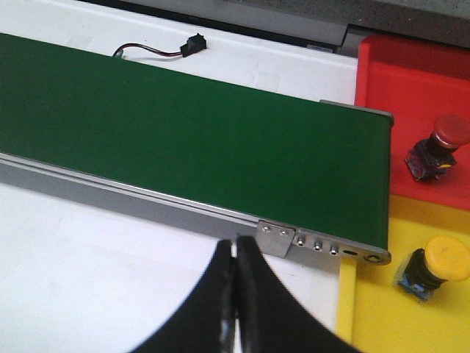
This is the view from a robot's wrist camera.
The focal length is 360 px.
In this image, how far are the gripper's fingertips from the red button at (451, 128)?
333 millimeters.
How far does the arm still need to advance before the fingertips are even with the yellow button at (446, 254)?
156 millimeters.
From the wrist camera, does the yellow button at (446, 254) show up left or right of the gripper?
Right.
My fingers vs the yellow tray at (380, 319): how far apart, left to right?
Right: 132 millimeters.
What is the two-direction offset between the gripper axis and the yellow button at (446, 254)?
Right: 169 millimeters and down: 98 millimeters.
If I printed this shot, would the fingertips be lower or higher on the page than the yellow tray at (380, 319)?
Higher.
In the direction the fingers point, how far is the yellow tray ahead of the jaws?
169 millimeters.
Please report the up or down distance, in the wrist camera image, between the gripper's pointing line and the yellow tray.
Down: 178 millimeters.
